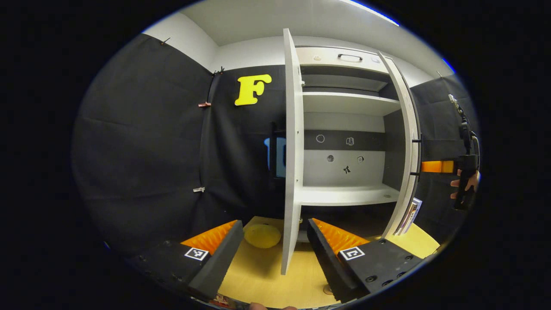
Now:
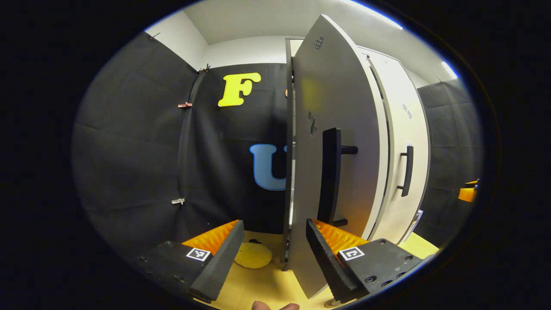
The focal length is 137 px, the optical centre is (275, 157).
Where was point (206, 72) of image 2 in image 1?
[221, 74]
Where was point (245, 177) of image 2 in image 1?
[260, 168]
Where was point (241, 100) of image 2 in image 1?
[255, 100]
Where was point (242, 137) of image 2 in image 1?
[258, 132]
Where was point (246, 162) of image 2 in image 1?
[261, 154]
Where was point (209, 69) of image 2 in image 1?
[224, 71]
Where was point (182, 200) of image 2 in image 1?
[203, 189]
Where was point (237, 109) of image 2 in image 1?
[252, 107]
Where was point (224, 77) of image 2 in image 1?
[239, 79]
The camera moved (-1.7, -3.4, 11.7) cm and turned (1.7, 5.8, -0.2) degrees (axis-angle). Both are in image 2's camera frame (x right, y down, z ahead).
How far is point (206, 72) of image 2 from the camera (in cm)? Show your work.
In image 1: (221, 74)
Lens distortion: too large to triangulate
Depth by eye ~ 82.4 cm
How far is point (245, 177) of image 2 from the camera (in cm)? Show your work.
In image 1: (260, 168)
Lens distortion: small
With the camera's turn undone = (260, 168) rotated by (-1.7, -5.8, 0.2) degrees = (246, 172)
Parallax in y = 172 - 177 = -5 px, too small to triangulate
Depth by eye ~ 85.8 cm
